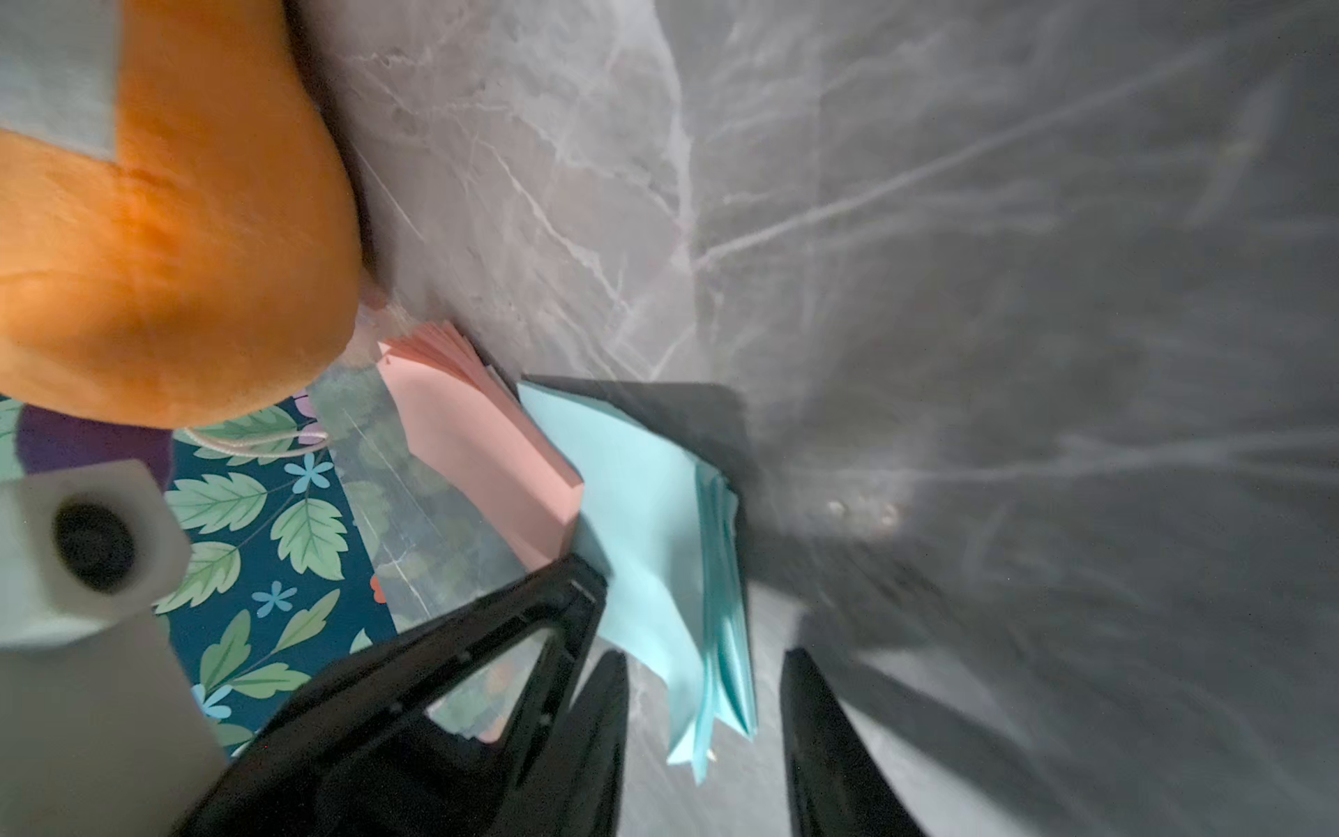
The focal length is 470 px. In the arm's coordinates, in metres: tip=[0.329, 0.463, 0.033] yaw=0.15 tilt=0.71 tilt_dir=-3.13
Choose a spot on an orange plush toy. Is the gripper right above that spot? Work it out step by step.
Orange plush toy: pixel (178, 222)
Spot straight below the gripper: (719, 648)
Gap right in the image ≈ -0.134 m
Gap up in the image ≈ 0.079 m
Image right, in the arm's axes = (cos(yaw), sin(yaw)) = (cos(0.15), sin(0.15)) = (0.989, 0.149)
Image up, in the arm's axes = (-sin(yaw), cos(yaw)) = (-0.149, 0.989)
Move = gap right × image right + gap up × image up = -0.134 × (0.989, 0.149) + 0.079 × (-0.149, 0.989) = (-0.144, 0.058) m
Goal = tip + move = (0.329, 0.463) + (-0.144, 0.058) = (0.185, 0.521) m
Length of the move = √((-0.144)² + 0.058²) = 0.155 m
Lined up (within 0.02 m)? 0.155 ≥ 0.02, so no
